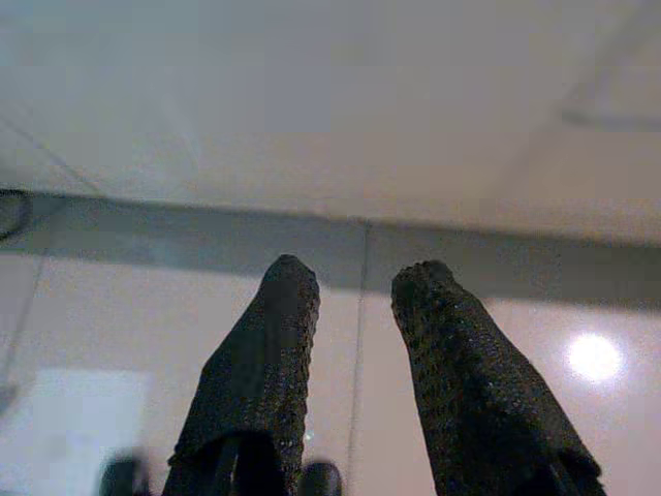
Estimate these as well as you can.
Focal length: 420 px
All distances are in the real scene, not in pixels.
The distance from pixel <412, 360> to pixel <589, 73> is 37 centimetres.
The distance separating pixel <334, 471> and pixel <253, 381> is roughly 62 centimetres.
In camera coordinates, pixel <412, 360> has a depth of 9 centimetres.
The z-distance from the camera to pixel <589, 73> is 35 centimetres.
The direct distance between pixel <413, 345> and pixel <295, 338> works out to 3 centimetres.
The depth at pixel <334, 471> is 59 centimetres.
